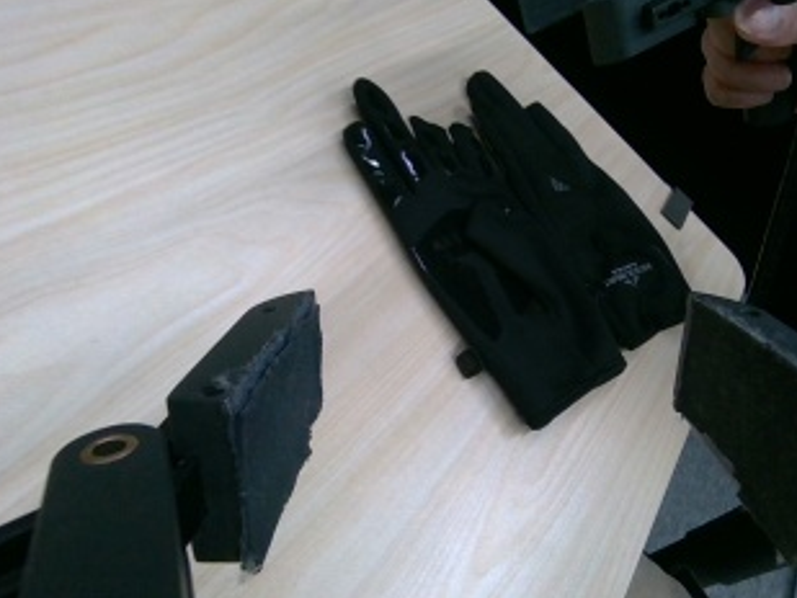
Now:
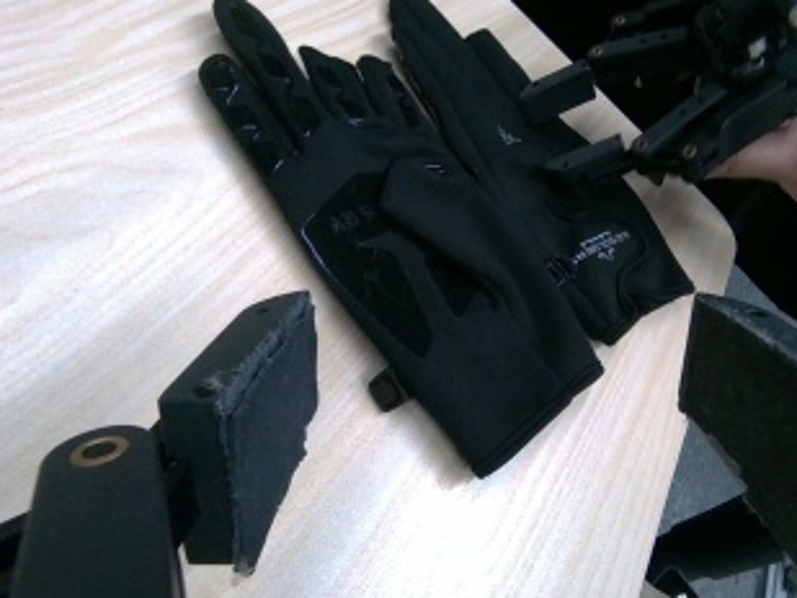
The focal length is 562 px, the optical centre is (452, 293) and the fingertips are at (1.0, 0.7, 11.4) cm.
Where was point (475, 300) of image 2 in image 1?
[531, 305]
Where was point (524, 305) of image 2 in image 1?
[567, 311]
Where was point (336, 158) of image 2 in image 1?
[435, 198]
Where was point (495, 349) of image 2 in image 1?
[545, 341]
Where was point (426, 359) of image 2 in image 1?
[497, 343]
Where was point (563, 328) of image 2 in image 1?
[596, 329]
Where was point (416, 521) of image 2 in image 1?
[487, 457]
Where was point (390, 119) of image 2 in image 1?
[472, 171]
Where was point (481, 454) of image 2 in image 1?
[534, 413]
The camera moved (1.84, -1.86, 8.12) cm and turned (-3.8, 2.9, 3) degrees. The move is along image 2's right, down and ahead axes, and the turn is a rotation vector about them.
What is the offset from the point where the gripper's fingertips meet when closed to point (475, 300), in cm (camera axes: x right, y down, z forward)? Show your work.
Same point in image 1: (531, 305)
Lens distortion: small
Corrected for the turn = (531, 305) rotated by (3.8, -2.9, -3) degrees = (502, 264)
Parallax in y = 264 - 300 = -36 px
Pixels from centre = 264 - 293 = -29 px
Depth = (focal length * move down - pixels from centre * move ahead) / parallax = (562 * (-1.86) - (-29) * 8.12) / (-36) = (-1045.32 - (-235.48)) / (-36) = -809.84 / (-36) = 22.5 cm
Right of the camera = (x - centre x) * depth / focal length = (475 - 452) * 22.5 / 562 = 0.9 cm
Down from the camera = (y - centre y) * depth / focal length = (300 - 293) * 22.5 / 562 = 0.3 cm
From the fingertips = (right, down, depth) - fingertips = (0.9, 0.3, 22.5) - (1.0, 0.7, 11.4) = (-0.1, -0.4, 11.1) cm
Between the fingers? no
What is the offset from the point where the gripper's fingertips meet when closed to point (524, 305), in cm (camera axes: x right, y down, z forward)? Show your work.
Same point in image 1: (567, 311)
Lens distortion: small
Corrected for the turn = (567, 311) rotated by (3.8, -2.9, -3) degrees = (537, 268)
Parallax in y = 268 - 305 = -37 px
Pixels from centre = 268 - 293 = -25 px
Depth = (focal length * move down - pixels from centre * move ahead) / parallax = (562 * (-1.86) - (-25) * 8.12) / (-37) = (-1045.32 - (-203)) / (-37) = -842.32 / (-37) = 22.8 cm
Right of the camera = (x - centre x) * depth / focal length = (524 - 452) * 22.8 / 562 = 2.9 cm
Down from the camera = (y - centre y) * depth / focal length = (305 - 293) * 22.8 / 562 = 0.5 cm
From the fingertips = (right, down, depth) - fingertips = (2.9, 0.5, 22.8) - (1.0, 0.7, 11.4) = (1.9, -0.2, 11.4) cm
Between the fingers? no
